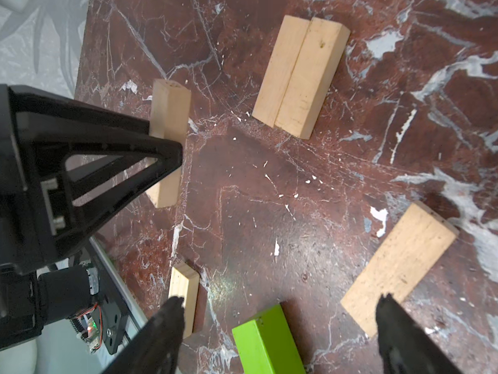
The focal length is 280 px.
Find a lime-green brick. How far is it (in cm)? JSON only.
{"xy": [263, 336], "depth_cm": 19.6}
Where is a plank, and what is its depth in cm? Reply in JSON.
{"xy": [415, 245], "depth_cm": 15.0}
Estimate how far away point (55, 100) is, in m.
0.146
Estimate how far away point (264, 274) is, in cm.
23.1
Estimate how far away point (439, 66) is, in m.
0.157
